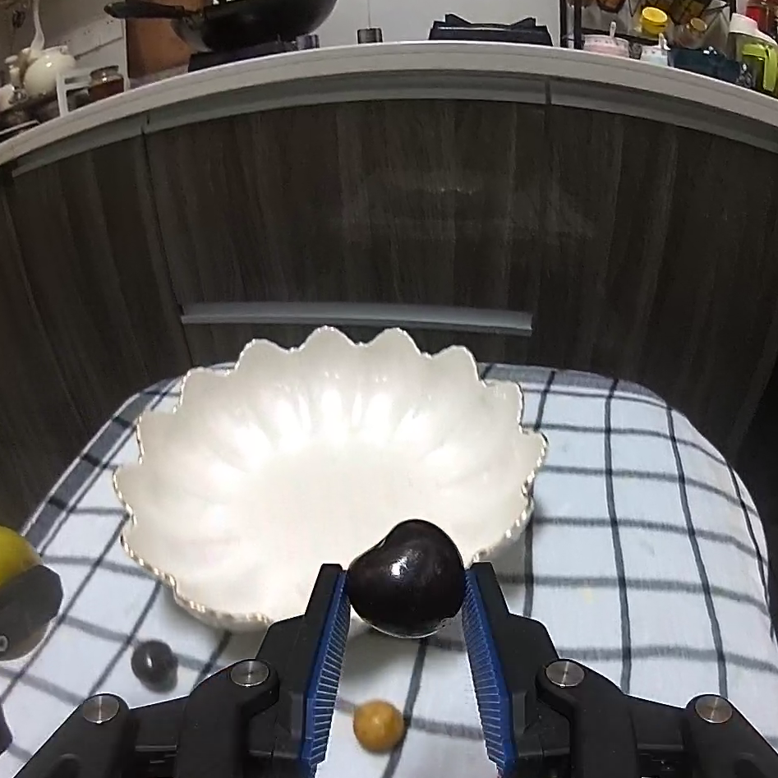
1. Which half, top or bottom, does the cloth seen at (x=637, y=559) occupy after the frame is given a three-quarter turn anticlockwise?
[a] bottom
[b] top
a
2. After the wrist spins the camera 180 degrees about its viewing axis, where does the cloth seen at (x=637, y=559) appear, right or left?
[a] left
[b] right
a
